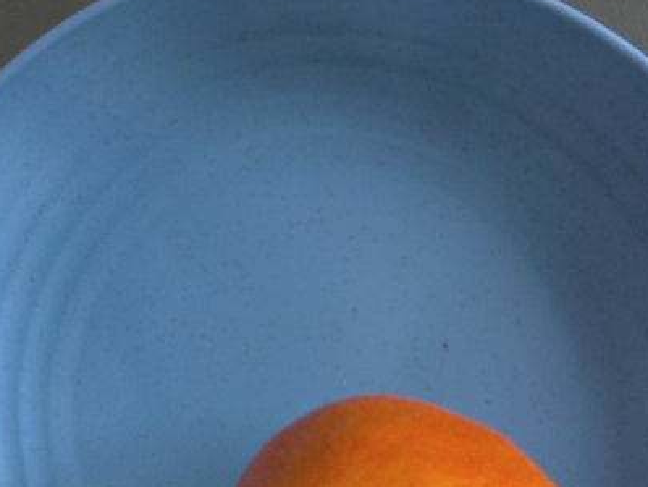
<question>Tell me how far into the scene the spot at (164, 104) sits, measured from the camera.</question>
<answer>7.4 in from the camera.</answer>
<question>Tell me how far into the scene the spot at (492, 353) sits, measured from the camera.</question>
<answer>7.4 in from the camera.</answer>
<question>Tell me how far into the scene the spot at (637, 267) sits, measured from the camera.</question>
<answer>7.0 in from the camera.</answer>
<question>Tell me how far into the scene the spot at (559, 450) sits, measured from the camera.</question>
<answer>7.3 in from the camera.</answer>
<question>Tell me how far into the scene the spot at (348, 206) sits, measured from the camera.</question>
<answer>7.5 in from the camera.</answer>
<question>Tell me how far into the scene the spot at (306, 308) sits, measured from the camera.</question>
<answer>7.6 in from the camera.</answer>
